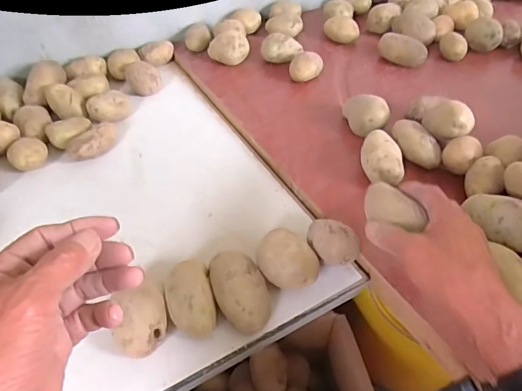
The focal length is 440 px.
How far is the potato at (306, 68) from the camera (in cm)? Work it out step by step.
Endpoints: (288, 67), (323, 67)
Physical size: about 5.9 cm
Apparent size = 323 - 288 = 35 px
Depth = focal length * physical size / apparent size = 440 * 5.9 / 35 = 74.2 cm
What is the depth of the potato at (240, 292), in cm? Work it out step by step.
Endpoints: (222, 251), (258, 331)
Physical size: about 9.3 cm
Apparent size = sqrt((258 - 222)^2 + (331 - 251)^2) = 88 px
Depth = focal length * physical size / apparent size = 440 * 9.3 / 88 = 46.5 cm
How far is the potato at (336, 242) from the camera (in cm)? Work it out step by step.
Endpoints: (308, 242), (359, 242)
Physical size: about 5.8 cm
Apparent size = 359 - 308 = 51 px
Depth = focal length * physical size / apparent size = 440 * 5.8 / 51 = 50.0 cm
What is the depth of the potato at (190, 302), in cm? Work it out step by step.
Endpoints: (183, 261), (200, 337)
Physical size: about 8.2 cm
Apparent size = sqrt((200 - 183)^2 + (337 - 261)^2) = 78 px
Depth = focal length * physical size / apparent size = 440 * 8.2 / 78 = 46.3 cm
